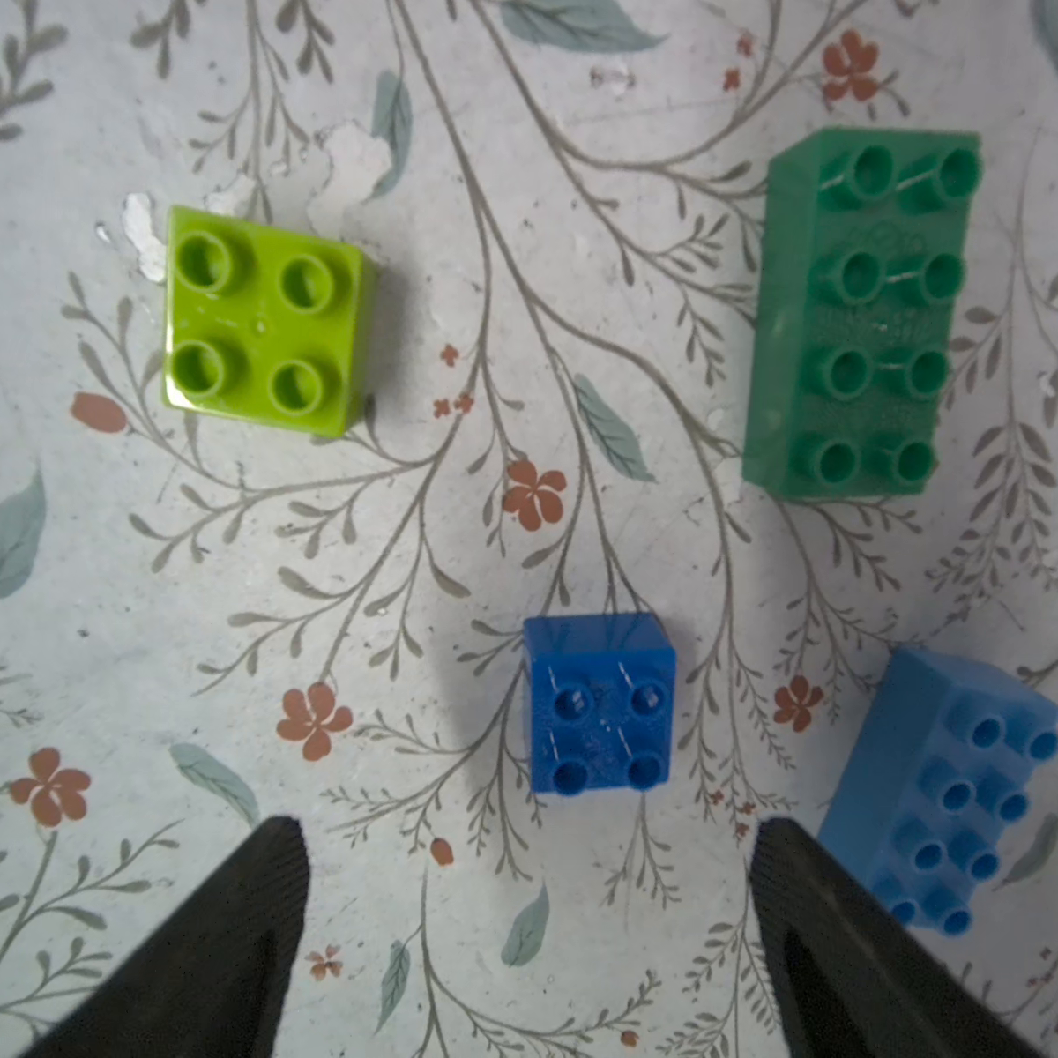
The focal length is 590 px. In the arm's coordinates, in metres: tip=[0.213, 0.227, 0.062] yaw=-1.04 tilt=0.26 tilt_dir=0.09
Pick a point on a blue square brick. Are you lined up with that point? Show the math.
Blue square brick: pixel (601, 659)
Spot straight below the gripper: (506, 683)
Gap right in the image ≈ 0.019 m
Gap up in the image ≈ 0.016 m
Image right, in the arm's axes = (cos(yaw), sin(yaw)) = (cos(-1.04), sin(-1.04)) = (0.506, -0.862)
Image up, in the arm's axes = (-sin(yaw), cos(yaw)) = (0.862, 0.506)
Move = gap right * image right + gap up * image up = 0.019 * (0.506, -0.862) + 0.016 * (0.862, 0.506) = (0.023, -0.008) m
Target = tip + move = (0.213, 0.227) + (0.023, -0.008) = (0.236, 0.219) m
Length of the move = sqrt(0.023^2 + (-0.008)^2) = 0.024 m
Lined up (within 0.02 m)? 0.024 >= 0.02, so no
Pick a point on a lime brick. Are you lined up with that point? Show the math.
Lime brick: pixel (266, 299)
Spot straight below the gripper: (506, 683)
Gap right in the image ≈ -0.043 m
Gap up in the image ≈ 0.082 m
Image right, in the arm's axes = (cos(yaw), sin(yaw)) = (cos(-1.04), sin(-1.04)) = (0.506, -0.862)
Image up, in the arm's axes = (-sin(yaw), cos(yaw)) = (0.862, 0.506)
Move = gap right * image right + gap up * image up = -0.043 * (0.506, -0.862) + 0.082 * (0.862, 0.506) = (0.049, 0.079) m
Target = tip + move = (0.213, 0.227) + (0.049, 0.079) = (0.262, 0.306) m
Length of the move = sqrt(0.049^2 + 0.079^2) = 0.093 m
Lined up (within 0.02 m)? 0.093 >= 0.02, so no
